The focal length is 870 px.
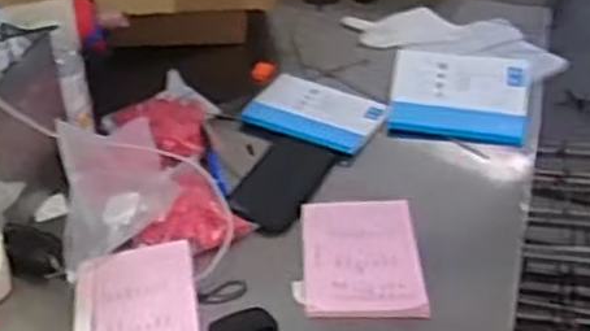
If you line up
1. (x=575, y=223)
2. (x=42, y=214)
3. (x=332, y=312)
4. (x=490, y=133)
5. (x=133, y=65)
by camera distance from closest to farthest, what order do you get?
(x=332, y=312) → (x=42, y=214) → (x=490, y=133) → (x=133, y=65) → (x=575, y=223)

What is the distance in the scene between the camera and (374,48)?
1331 millimetres

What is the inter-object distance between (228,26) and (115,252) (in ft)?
1.637

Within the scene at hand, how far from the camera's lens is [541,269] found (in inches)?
59.42

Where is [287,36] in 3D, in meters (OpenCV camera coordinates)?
(-0.011, -0.201, 1.355)

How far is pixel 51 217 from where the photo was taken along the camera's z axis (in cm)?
105.0

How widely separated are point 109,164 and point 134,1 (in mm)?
322

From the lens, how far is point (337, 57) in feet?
4.360

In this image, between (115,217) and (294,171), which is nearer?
(115,217)

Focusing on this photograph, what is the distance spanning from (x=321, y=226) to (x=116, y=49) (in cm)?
51.1

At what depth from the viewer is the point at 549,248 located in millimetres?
1496

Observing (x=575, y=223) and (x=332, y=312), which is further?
(x=575, y=223)

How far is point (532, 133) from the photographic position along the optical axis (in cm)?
115.7

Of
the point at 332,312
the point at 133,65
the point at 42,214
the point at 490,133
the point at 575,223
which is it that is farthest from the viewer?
the point at 575,223

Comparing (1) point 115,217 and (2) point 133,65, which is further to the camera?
(2) point 133,65

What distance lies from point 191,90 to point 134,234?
35.1 cm

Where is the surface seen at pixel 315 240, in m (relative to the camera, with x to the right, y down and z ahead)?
(0.022, 0.085, 0.991)

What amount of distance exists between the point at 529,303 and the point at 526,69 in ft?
1.621

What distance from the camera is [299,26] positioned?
1380mm

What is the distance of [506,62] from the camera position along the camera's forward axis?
3.984ft

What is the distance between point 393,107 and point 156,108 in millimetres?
318

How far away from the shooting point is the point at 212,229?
38.85 inches

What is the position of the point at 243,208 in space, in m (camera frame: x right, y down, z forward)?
(-0.061, 0.051, 1.037)
